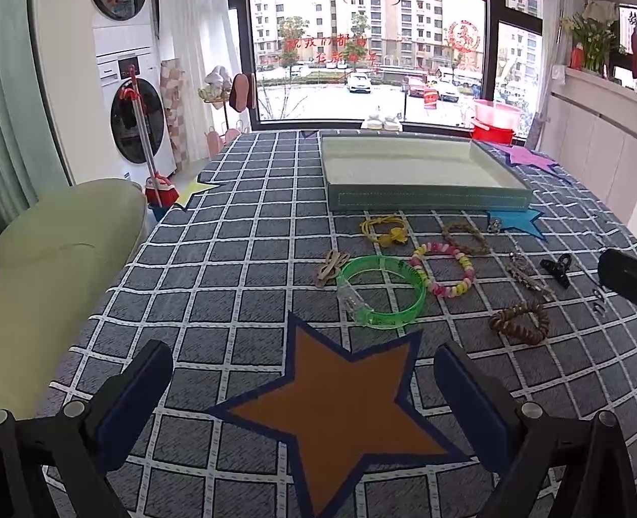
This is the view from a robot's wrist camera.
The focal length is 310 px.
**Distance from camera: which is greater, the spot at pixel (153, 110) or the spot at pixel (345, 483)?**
The spot at pixel (153, 110)

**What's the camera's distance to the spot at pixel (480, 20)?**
Approximately 1.5 meters

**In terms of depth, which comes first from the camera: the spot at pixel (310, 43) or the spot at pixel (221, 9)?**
The spot at pixel (221, 9)

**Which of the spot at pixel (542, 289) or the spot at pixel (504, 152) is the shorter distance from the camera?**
The spot at pixel (542, 289)

